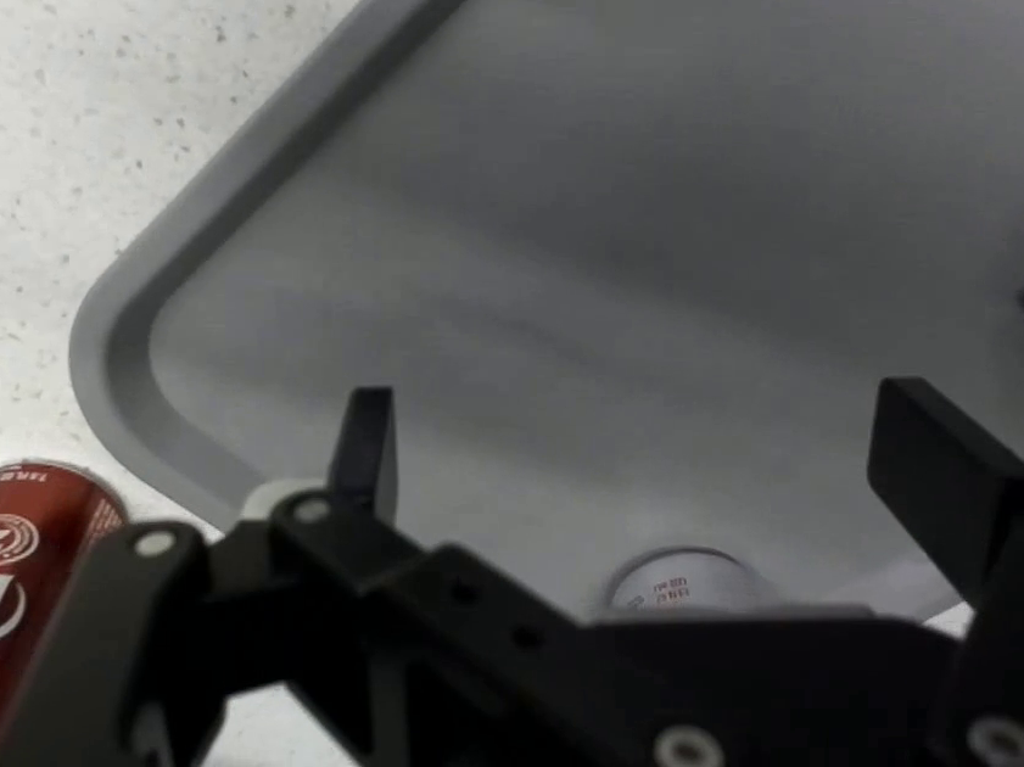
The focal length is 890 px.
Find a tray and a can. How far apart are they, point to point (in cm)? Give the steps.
Tray: at (672, 174), depth ≈ 25.7 cm
Can: at (688, 580), depth ≈ 32.7 cm
Gap across the image ≈ 14.0 cm
Depth gap = 32.7 − 25.7 = 7.0 cm
Total distance = √(gap across the image² + depth gap²) = √(14.0² + 7.0²) = 15.7 cm
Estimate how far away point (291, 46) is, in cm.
24.1
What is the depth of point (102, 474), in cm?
32.0
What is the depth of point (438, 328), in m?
0.28
